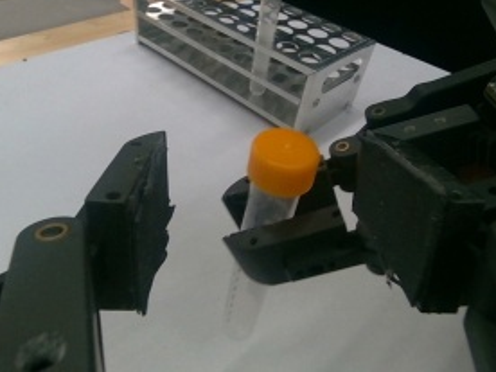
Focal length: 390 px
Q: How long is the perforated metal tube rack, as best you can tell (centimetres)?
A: 25.7 centimeters end to end.
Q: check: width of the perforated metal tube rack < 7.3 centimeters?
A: no
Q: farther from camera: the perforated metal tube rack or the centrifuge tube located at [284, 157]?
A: That's the perforated metal tube rack.
